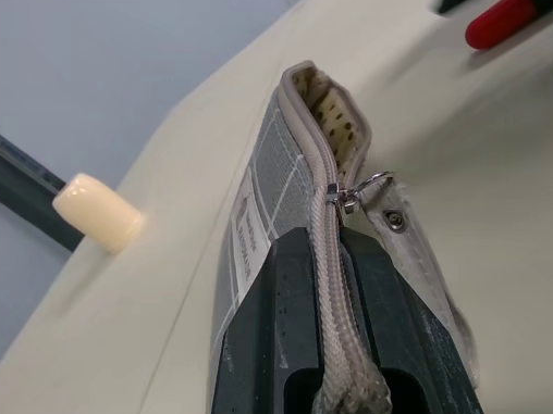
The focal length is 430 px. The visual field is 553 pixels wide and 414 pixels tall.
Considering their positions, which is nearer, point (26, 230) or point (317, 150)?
point (317, 150)

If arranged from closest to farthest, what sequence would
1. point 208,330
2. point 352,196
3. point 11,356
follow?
point 352,196
point 208,330
point 11,356

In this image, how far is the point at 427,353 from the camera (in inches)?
2.45

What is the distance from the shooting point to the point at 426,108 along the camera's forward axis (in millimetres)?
240

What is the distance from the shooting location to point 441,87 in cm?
24.3

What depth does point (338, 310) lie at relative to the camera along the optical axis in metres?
0.065

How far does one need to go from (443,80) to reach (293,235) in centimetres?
20.2

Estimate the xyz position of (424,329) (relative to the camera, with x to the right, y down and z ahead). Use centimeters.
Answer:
(2.3, 1.9, 6.6)

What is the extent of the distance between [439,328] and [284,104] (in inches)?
3.39

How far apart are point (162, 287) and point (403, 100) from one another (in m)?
0.224

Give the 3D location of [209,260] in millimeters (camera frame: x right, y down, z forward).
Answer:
(-48, 39, 313)

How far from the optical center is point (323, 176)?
0.097 meters

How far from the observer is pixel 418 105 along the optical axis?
247 millimetres

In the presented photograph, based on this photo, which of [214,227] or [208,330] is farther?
[214,227]

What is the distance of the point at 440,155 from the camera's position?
0.205m

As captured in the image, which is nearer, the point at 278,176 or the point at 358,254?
the point at 358,254

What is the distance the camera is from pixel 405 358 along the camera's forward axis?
60 millimetres

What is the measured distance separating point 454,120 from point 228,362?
19.3 cm

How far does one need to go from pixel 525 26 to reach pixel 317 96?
0.501 feet

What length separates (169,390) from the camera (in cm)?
24.2

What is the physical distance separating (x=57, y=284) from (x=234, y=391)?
0.618m

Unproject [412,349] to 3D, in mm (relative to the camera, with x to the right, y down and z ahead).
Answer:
(20, 21, 62)

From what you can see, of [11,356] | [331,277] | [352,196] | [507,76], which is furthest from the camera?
[11,356]
